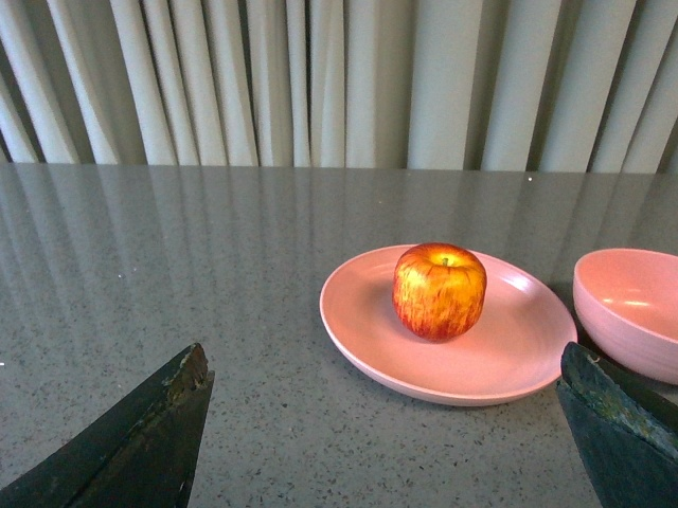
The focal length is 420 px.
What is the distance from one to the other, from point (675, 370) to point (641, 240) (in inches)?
11.71

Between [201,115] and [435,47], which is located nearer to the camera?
[435,47]

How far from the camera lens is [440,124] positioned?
2.220 ft

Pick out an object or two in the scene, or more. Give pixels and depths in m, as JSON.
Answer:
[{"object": "bowl", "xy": [632, 310], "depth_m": 0.360}, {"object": "plate", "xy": [499, 364], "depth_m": 0.309}, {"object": "apple", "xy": [440, 291], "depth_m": 0.294}]

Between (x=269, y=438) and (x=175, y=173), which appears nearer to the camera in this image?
(x=269, y=438)

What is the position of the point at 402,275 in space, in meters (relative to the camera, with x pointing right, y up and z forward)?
(0.047, -0.012, 0.315)

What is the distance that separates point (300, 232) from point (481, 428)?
0.31 m

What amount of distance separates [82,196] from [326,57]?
40.5cm

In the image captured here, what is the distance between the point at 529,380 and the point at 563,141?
0.54 metres

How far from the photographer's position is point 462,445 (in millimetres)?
254

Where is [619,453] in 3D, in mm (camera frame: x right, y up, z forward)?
(53, -37, 79)

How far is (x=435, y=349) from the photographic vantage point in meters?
0.32

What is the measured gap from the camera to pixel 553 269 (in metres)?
0.44

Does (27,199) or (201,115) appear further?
(201,115)

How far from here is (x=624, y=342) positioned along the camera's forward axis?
0.28 m

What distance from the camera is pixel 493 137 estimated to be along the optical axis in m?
0.70

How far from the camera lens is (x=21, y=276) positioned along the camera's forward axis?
1.350ft

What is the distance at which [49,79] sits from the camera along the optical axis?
0.66 meters
